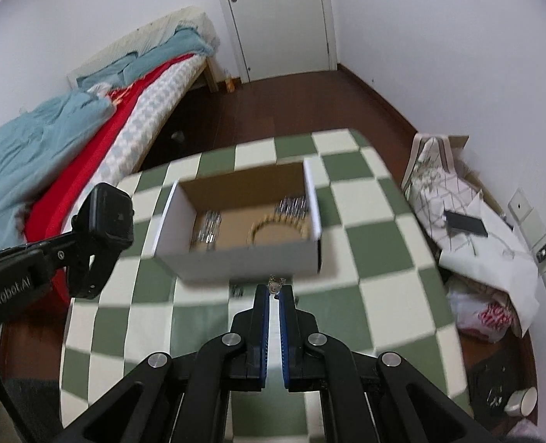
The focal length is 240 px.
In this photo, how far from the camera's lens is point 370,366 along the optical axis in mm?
58

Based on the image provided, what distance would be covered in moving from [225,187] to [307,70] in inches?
88.95

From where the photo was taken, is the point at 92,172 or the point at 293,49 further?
the point at 293,49

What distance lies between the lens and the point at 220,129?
4.852ft

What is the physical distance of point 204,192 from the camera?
33.1 cm

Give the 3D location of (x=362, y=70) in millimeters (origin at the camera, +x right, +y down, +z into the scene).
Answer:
(691, -1188, 1495)

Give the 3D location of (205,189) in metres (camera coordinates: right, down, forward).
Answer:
(-0.096, -0.045, 0.327)

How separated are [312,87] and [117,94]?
152.7 centimetres

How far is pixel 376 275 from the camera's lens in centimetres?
25.6

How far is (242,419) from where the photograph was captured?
17.9 centimetres

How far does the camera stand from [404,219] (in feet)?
0.973

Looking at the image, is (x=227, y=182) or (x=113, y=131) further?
(x=113, y=131)

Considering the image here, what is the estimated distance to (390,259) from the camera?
10.48 inches

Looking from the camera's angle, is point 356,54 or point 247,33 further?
point 247,33

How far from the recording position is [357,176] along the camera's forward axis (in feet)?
1.188

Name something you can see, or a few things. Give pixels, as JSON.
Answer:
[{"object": "plastic bag", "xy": [484, 312]}]

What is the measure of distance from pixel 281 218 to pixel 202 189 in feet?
0.391

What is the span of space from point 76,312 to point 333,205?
46.0 centimetres
